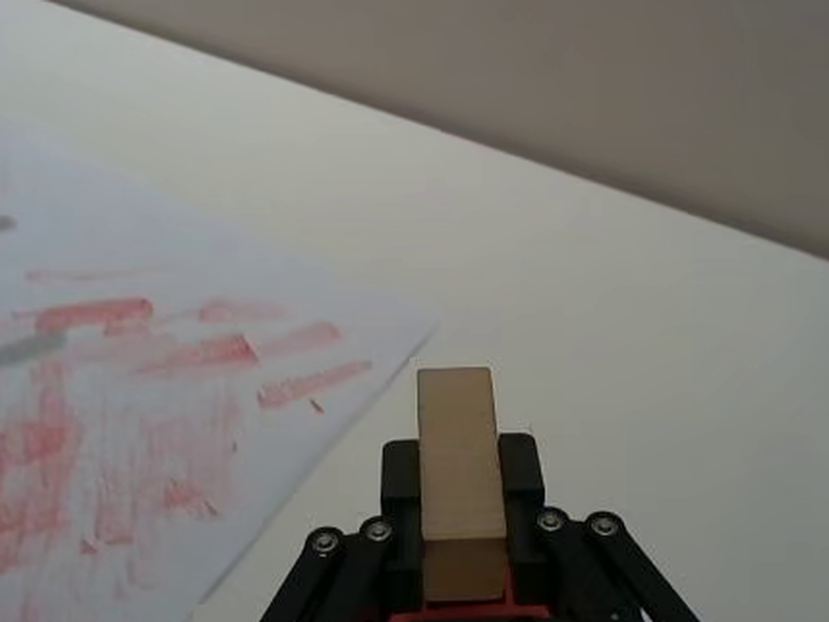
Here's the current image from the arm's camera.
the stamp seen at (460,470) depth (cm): 15.7
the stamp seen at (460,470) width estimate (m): 0.017
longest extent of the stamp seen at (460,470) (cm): 4.9
